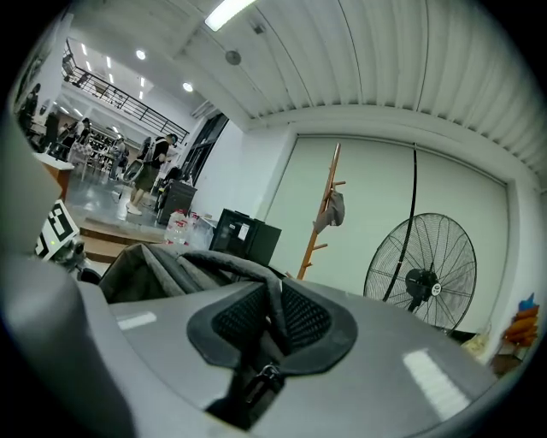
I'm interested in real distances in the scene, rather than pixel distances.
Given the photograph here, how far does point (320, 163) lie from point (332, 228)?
91.0cm

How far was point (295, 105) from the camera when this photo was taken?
1738mm

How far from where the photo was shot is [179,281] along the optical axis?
0.098m

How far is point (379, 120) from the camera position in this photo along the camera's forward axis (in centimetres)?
107.4

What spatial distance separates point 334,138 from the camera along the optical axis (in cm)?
164.0

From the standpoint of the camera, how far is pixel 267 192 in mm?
1837

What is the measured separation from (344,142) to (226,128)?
10.999ft

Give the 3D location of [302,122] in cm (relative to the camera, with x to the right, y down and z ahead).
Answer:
(43.3, -147.5, 175.3)

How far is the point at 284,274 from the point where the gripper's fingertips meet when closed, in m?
1.600

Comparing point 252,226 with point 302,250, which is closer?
point 252,226

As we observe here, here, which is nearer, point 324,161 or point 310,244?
point 310,244

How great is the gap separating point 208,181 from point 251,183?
5.150ft

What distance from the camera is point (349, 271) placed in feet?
3.846

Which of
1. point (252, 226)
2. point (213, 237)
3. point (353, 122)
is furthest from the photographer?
point (353, 122)

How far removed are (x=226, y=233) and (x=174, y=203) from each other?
188.7 centimetres

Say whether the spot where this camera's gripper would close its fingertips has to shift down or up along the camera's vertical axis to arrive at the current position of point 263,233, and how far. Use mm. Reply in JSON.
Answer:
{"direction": "down", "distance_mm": 71}

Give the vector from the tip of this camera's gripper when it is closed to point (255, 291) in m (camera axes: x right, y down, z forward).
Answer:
(-0.008, 0.002, -0.020)

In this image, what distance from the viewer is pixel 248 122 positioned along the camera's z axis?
247.6 centimetres

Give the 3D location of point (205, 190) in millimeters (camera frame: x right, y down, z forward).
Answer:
(-1671, -622, 2836)

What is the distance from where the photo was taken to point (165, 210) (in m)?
1.947

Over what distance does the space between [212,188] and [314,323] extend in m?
3.046

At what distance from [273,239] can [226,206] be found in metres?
1.462

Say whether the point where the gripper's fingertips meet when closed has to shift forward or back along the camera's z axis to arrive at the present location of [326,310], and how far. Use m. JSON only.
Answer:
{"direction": "back", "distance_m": 0.049}

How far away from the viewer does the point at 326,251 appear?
1348 millimetres

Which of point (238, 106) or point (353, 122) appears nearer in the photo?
point (353, 122)

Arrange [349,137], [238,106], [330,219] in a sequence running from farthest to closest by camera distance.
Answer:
[238,106], [349,137], [330,219]

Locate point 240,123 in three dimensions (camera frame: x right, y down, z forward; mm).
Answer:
(-751, -1996, 2382)
